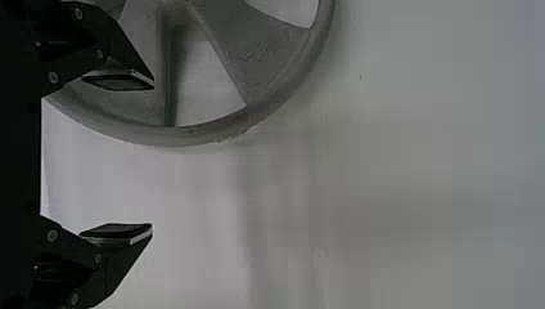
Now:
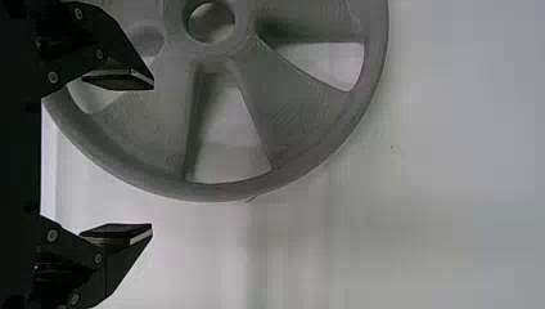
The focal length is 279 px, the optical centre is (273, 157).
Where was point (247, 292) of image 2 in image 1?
[241, 232]
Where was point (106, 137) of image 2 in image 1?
[85, 93]
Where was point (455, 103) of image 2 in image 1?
[411, 30]
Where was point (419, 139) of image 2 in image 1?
[383, 68]
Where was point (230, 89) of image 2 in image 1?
[201, 43]
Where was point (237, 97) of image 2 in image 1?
[207, 49]
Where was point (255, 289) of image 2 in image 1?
[248, 228]
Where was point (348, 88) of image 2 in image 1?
[309, 24]
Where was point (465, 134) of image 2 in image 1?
[425, 58]
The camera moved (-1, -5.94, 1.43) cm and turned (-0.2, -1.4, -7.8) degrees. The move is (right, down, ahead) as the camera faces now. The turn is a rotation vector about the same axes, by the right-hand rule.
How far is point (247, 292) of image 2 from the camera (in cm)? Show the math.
Same point in image 1: (241, 232)
Lens distortion: small
Without the rotation = (241, 232) rotated by (0.2, 1.4, 7.8) degrees = (238, 226)
Shift in y = 226 - 292 = -66 px
Pixels from centre = 226 - 157 = 69 px
Depth = (focal length * move down - pixels from centre * move ahead) / shift = (279 * (-5.94) - 69 * 1.43) / (-66) = (-1657.26 - 98.67) / (-66) = -1755.93 / (-66) = 26.6 cm
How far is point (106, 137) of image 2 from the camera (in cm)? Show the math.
Same point in image 1: (85, 93)
Lens distortion: small
Without the rotation = (85, 93) rotated by (0.2, 1.4, 7.8) degrees = (105, 69)
Shift in y = 69 - 137 = -68 px
Pixels from centre = 69 - 157 = -88 px
Depth = (focal length * move down - pixels from centre * move ahead) / shift = (279 * (-5.94) - (-88) * 1.43) / (-68) = (-1657.26 - (-125.84)) / (-68) = -1531.42 / (-68) = 22.5 cm
